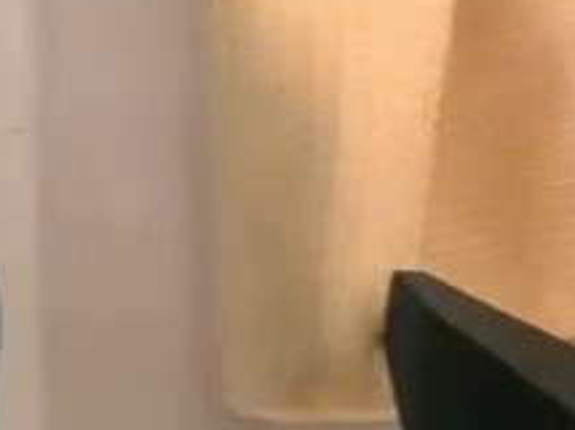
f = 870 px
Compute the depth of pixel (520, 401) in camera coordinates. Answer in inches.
3.3in
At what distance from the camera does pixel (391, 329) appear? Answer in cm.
10.9cm
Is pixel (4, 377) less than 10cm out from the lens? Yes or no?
no
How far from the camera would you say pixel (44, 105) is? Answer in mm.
201mm
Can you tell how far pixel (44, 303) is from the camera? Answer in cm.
19.1cm
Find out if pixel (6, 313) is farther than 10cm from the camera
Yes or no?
yes
